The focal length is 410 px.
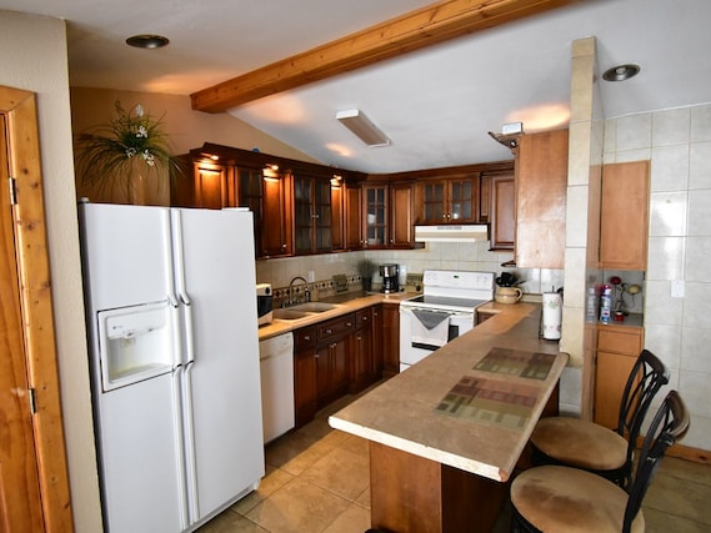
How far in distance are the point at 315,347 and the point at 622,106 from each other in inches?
112

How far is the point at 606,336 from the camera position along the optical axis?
3.12 m

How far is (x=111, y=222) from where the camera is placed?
5.86ft

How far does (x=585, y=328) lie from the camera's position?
7.46 ft

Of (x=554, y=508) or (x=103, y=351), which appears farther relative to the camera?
(x=103, y=351)

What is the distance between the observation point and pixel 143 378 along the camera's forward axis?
1914mm

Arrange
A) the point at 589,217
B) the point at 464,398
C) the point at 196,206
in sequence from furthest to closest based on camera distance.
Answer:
1. the point at 196,206
2. the point at 589,217
3. the point at 464,398

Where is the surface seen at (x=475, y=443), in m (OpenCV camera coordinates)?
(0.39, 0.58, 1.37)

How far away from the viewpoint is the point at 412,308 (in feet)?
13.6

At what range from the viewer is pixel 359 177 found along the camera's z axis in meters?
4.45

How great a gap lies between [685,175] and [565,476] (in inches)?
92.4

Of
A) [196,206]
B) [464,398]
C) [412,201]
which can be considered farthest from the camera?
[412,201]

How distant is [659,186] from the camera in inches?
115

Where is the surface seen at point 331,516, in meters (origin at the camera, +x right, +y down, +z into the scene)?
(-0.14, 1.45, 2.37)

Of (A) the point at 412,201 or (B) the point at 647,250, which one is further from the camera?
(A) the point at 412,201

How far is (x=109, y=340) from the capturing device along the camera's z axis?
182 cm

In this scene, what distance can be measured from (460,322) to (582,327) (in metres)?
1.74

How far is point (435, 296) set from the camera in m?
4.54

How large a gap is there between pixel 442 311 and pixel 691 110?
2329 millimetres

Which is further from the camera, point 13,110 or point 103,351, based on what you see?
point 103,351

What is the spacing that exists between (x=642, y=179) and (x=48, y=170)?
11.6 ft

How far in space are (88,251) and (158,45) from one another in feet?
3.58

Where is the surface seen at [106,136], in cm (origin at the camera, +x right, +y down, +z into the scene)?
(-156, -82, 252)
